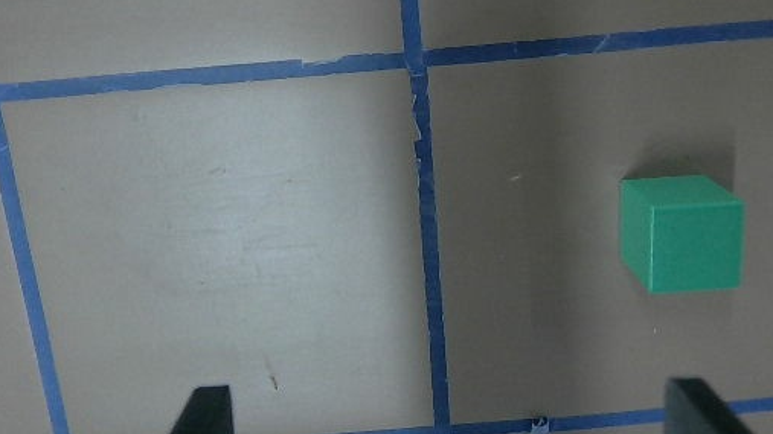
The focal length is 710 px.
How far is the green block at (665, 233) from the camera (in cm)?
36.7
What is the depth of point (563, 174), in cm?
40.9
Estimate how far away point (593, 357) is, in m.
0.438
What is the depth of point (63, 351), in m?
0.433
